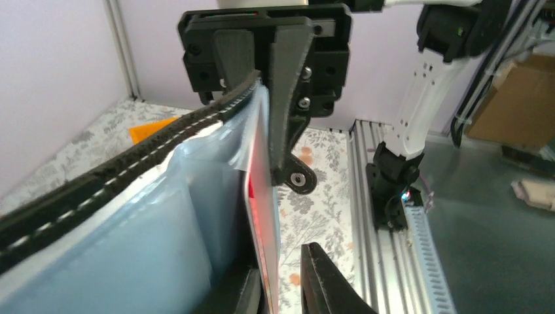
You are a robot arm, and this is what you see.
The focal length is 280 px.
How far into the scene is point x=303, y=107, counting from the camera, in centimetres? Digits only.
17.6
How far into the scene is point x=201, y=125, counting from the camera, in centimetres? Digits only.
7.2
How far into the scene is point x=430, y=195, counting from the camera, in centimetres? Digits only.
65.3
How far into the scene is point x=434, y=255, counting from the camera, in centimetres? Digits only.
54.8
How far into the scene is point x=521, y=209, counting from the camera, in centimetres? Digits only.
66.1
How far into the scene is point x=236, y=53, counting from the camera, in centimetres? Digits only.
14.5
